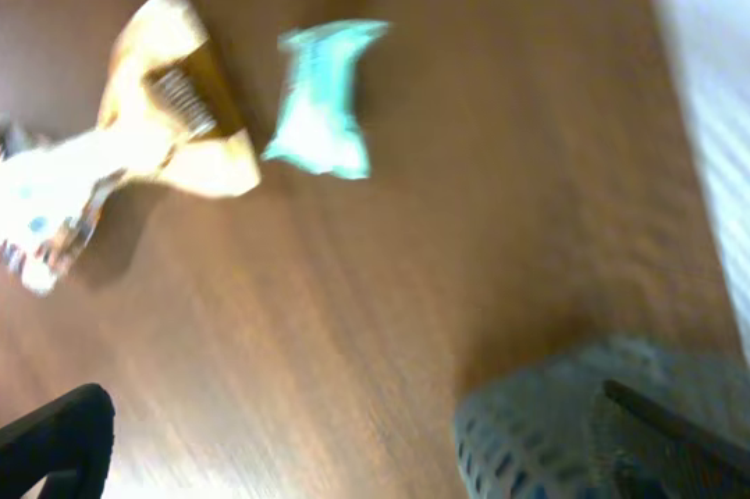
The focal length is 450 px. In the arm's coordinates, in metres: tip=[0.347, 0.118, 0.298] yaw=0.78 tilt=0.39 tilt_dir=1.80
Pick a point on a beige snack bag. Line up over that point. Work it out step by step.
Beige snack bag: pixel (29, 186)
Going straight down, the gripper lands at: (290, 244)
Offset right in the picture ≈ -0.183 m
Offset up in the picture ≈ 0.047 m
Picture right, in the arm's axes = (cos(yaw), sin(yaw)) = (cos(0.78), sin(0.78)) = (0.711, 0.703)
Picture up, in the arm's axes = (-sin(yaw), cos(yaw)) = (-0.703, 0.711)
Move = offset right × picture right + offset up × picture up = -0.183 × (0.711, 0.703) + 0.047 × (-0.703, 0.711) = (-0.163, -0.095) m
Target = tip + move = (0.347, 0.118) + (-0.163, -0.095) = (0.184, 0.023) m
Distance to move = √((-0.163)² + (-0.095)²) = 0.189 m
Lined up before moving (within 0.02 m)? 0.189 ≥ 0.02, so no
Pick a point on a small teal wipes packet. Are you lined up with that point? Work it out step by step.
Small teal wipes packet: pixel (317, 139)
Going straight down, the gripper lands at: (290, 244)
Offset right in the picture ≈ 0.019 m
Offset up in the picture ≈ 0.086 m
Picture right, in the arm's axes = (cos(yaw), sin(yaw)) = (cos(0.78), sin(0.78)) = (0.711, 0.703)
Picture up, in the arm's axes = (-sin(yaw), cos(yaw)) = (-0.703, 0.711)
Move = offset right × picture right + offset up × picture up = 0.019 × (0.711, 0.703) + 0.086 × (-0.703, 0.711) = (-0.047, 0.075) m
Target = tip + move = (0.347, 0.118) + (-0.047, 0.075) = (0.300, 0.193) m
Distance to move = √((-0.047)² + 0.075²) = 0.089 m
Lined up (within 0.02 m)? 0.089 ≥ 0.02, so no
